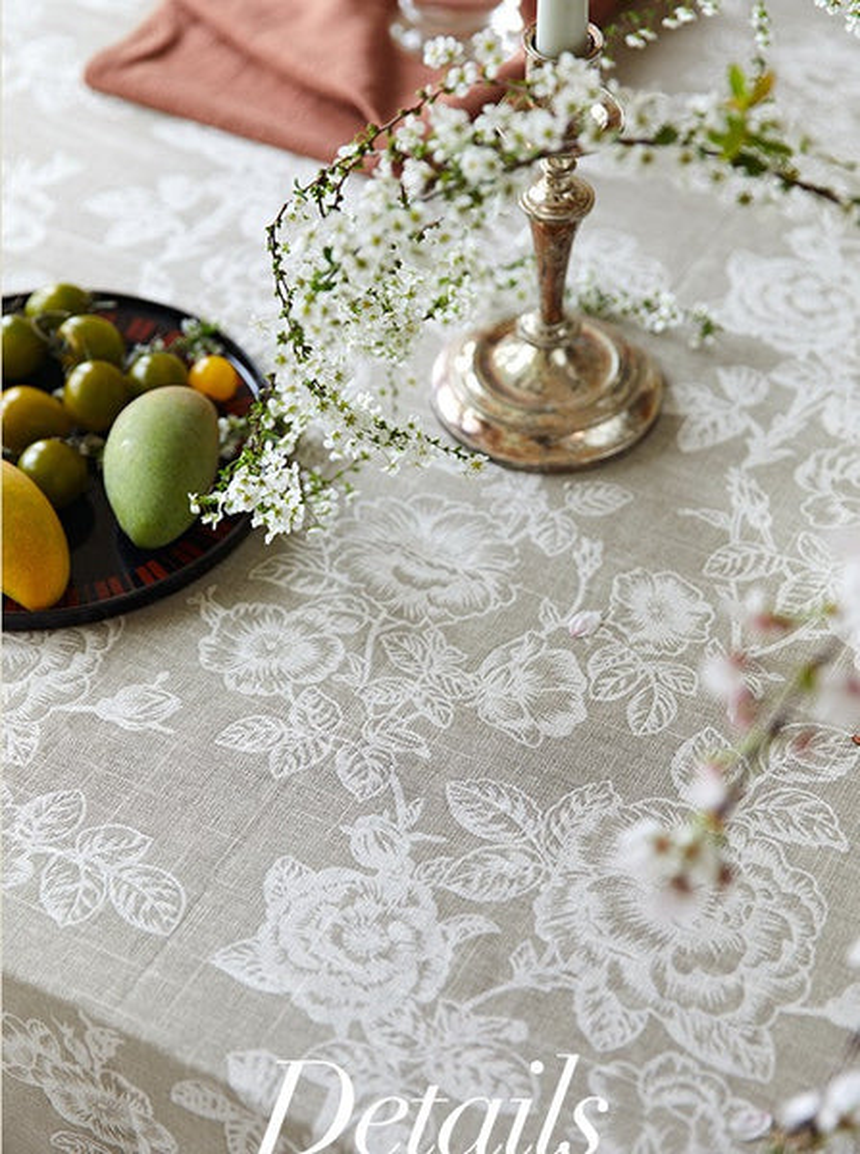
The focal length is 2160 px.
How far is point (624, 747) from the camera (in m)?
0.842
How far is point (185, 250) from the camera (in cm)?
104.9
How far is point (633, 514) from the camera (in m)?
0.921
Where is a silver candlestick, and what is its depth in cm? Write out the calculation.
Location: (549, 349)
Edges: (537, 468), (591, 25)
Span in pixels = √((591 - 537)² + (468 - 25)²) = 446 px
Real span ≈ 19.5 cm
Depth = focal length · real span / span in pixels = 2160 · 19.5 / 446 = 94.4 cm
